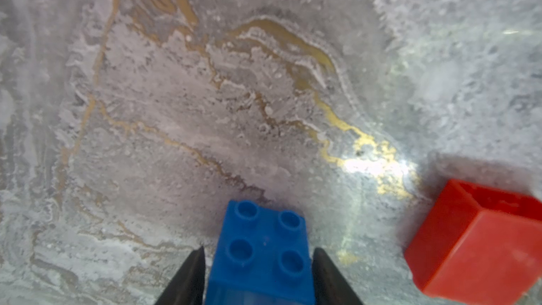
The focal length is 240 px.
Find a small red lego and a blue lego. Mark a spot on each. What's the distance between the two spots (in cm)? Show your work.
Small red lego: pixel (489, 240), depth: about 7.6 cm
Blue lego: pixel (259, 299), depth: about 7.0 cm
Offset across the image: about 7.4 cm
Depth offset = 7.6 - 7.0 = 0.6 cm
Distance = sqrt(offset across the image^2 + depth offset^2) = sqrt(7.4^2 + 0.6^2) = 7.4 cm
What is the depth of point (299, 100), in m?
0.08
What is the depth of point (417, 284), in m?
0.09
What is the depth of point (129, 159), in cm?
9.3
